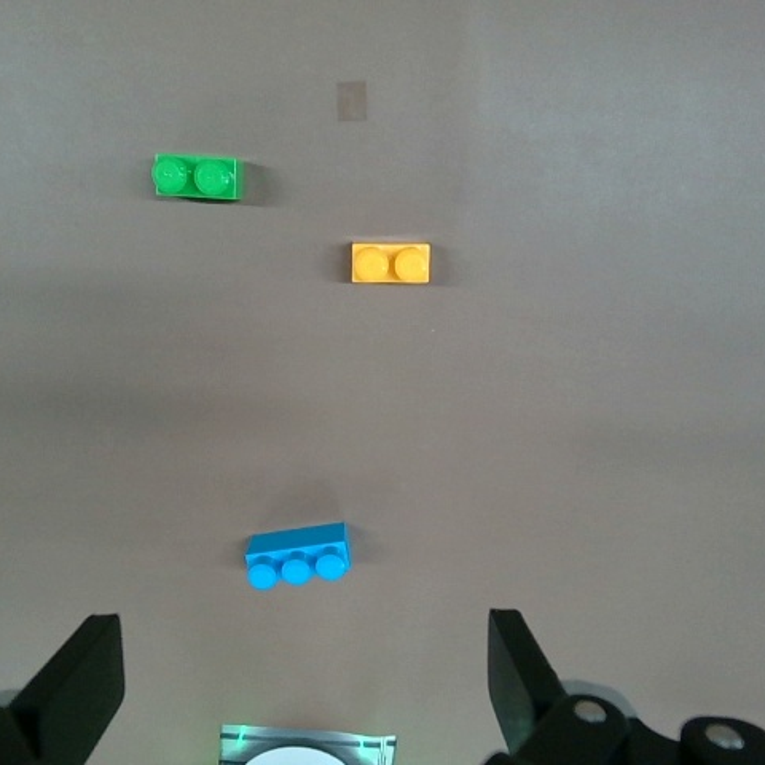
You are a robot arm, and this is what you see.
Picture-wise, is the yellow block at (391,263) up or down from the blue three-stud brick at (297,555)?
Up
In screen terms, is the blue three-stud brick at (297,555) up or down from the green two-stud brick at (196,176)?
Down
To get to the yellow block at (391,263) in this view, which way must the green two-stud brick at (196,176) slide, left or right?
Right
